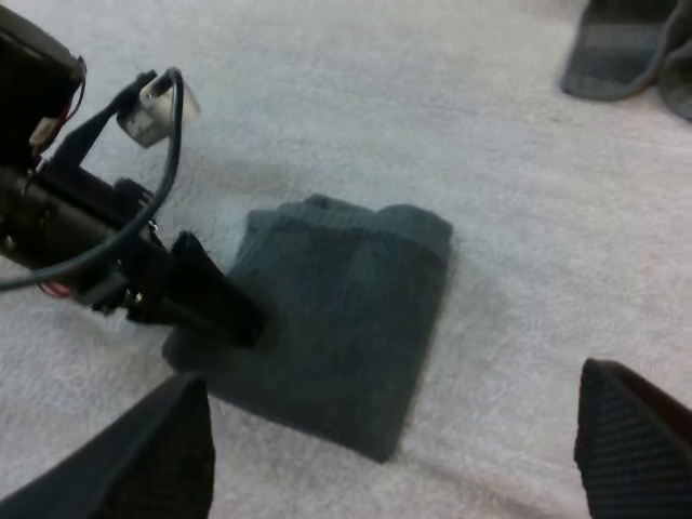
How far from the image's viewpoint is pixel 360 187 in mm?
465

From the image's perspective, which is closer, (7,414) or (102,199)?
(102,199)

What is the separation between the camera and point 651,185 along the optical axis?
1.406 feet

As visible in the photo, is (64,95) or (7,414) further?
(7,414)

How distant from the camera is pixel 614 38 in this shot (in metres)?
0.477

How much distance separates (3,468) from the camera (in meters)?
0.408

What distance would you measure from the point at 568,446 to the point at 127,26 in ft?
1.635

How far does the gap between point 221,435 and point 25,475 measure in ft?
0.408

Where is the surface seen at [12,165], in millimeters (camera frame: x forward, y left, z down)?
(290, 149, -45)

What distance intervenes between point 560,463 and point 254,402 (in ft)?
0.585

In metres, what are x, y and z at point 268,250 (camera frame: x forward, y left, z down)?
(0.445, 0.058, -0.013)

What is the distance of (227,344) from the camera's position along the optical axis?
416 millimetres

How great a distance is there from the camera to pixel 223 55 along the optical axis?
550mm

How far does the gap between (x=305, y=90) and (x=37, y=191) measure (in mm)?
267

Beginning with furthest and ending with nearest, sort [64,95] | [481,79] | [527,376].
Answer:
[481,79] > [527,376] > [64,95]

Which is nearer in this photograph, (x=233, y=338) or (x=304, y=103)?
(x=233, y=338)

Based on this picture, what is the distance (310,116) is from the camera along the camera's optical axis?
1.653ft

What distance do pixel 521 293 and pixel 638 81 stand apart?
0.577 ft

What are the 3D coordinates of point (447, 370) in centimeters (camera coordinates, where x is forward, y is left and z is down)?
(39.3, -5.6, 6.0)

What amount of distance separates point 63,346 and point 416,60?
1.085 feet

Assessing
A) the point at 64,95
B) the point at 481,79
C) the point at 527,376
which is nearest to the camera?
the point at 64,95

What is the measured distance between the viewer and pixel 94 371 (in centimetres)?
43.0

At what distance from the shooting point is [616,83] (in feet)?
1.518
